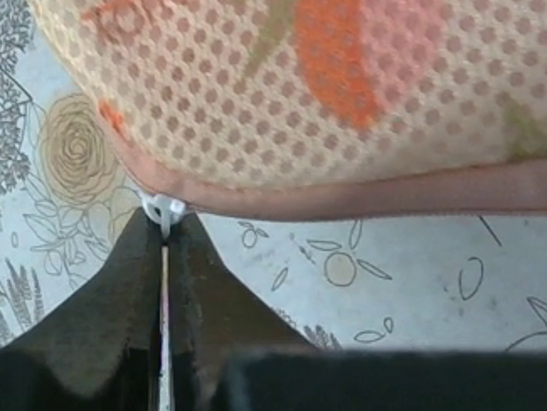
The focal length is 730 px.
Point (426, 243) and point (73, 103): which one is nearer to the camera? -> Point (426, 243).
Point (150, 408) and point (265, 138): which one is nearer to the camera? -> Point (150, 408).
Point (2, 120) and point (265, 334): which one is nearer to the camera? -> Point (265, 334).
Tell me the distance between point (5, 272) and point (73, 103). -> 7.1 centimetres.
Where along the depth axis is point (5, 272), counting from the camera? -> 26.4 centimetres.
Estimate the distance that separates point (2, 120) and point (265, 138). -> 17.6 centimetres.
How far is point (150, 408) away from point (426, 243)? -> 12.9 centimetres.
